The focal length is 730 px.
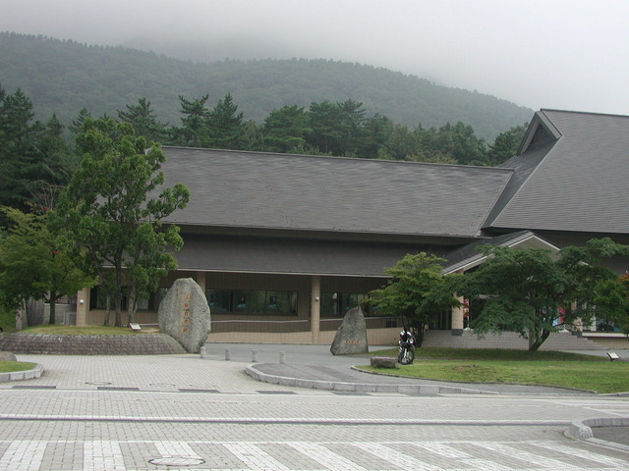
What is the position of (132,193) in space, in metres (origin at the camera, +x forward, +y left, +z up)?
(27.78, 6.93, 1.59)

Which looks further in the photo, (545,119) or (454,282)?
(545,119)

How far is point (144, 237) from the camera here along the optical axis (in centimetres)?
2703

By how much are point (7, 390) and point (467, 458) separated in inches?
385

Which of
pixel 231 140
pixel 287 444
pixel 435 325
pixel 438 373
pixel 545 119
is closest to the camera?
pixel 287 444

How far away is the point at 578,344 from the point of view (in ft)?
110

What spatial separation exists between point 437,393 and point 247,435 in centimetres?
870

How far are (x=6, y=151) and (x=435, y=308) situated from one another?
45869 mm

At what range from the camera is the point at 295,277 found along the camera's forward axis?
38031 mm

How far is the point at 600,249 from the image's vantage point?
27.2 m

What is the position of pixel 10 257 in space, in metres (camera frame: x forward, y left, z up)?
(30.50, 12.69, -0.92)

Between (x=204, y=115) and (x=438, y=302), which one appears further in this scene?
(x=204, y=115)

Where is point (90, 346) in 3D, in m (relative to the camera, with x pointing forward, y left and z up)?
(24.06, 7.36, -3.67)

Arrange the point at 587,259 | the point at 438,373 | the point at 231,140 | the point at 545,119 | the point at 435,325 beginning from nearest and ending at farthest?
1. the point at 438,373
2. the point at 587,259
3. the point at 435,325
4. the point at 545,119
5. the point at 231,140

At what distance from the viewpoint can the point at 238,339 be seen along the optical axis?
3503cm

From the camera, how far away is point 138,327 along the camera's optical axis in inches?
1059

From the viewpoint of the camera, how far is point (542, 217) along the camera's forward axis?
1458 inches

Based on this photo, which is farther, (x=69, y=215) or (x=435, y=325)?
(x=435, y=325)

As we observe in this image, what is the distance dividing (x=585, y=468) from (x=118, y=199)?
22715 millimetres

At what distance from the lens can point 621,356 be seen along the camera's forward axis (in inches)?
1173

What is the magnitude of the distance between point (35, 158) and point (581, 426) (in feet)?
196

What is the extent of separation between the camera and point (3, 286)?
31.0 meters

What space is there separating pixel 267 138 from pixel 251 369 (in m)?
57.8
